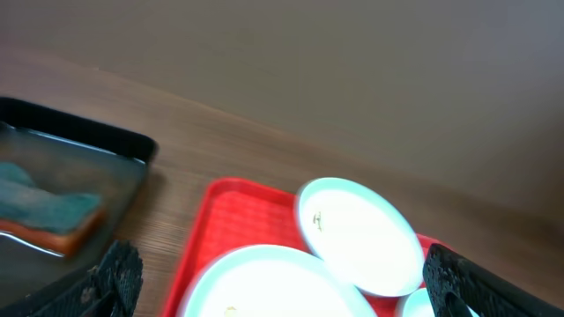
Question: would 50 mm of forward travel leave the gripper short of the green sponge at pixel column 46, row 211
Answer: Yes.

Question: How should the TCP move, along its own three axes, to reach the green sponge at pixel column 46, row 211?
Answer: Left 189 mm, down 65 mm and forward 114 mm.

